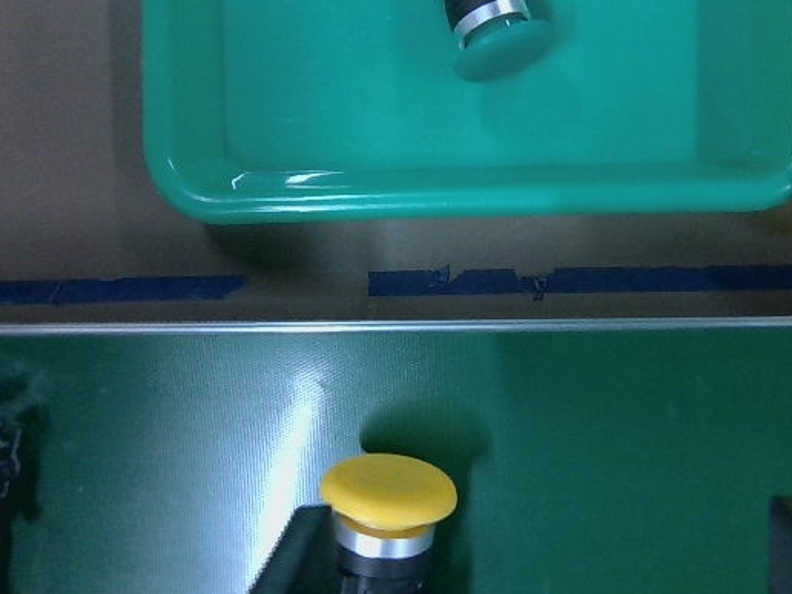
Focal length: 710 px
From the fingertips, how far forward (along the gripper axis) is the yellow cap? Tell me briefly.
That'd be 4.0 centimeters.
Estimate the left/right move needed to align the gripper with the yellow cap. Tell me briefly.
About 4.4 centimeters to the left.
